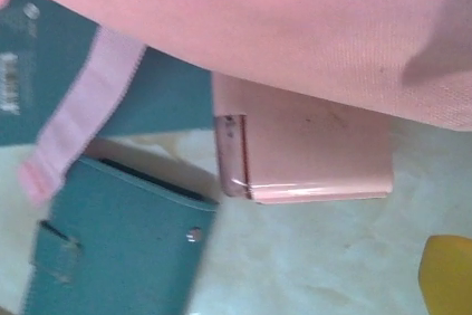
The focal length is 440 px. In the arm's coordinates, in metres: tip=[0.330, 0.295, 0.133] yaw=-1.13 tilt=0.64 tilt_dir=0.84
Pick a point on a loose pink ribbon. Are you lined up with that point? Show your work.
Loose pink ribbon: pixel (75, 122)
Spot straight below the gripper: (274, 198)
Offset right in the image ≈ -0.090 m
Offset up in the image ≈ 0.037 m
Image right, in the arm's axes = (cos(yaw), sin(yaw)) = (cos(-1.13), sin(-1.13)) = (0.427, -0.904)
Image up, in the arm's axes = (-sin(yaw), cos(yaw)) = (0.904, 0.427)
Move = offset right × image right + offset up × image up = -0.090 × (0.427, -0.904) + 0.037 × (0.904, 0.427) = (-0.005, 0.097) m
New position = tip + move = (0.330, 0.295) + (-0.005, 0.097) = (0.325, 0.392) m
Length of the move = √((-0.005)² + 0.097²) = 0.097 m
Lined up (within 0.02 m)? 0.097 ≥ 0.02, so no
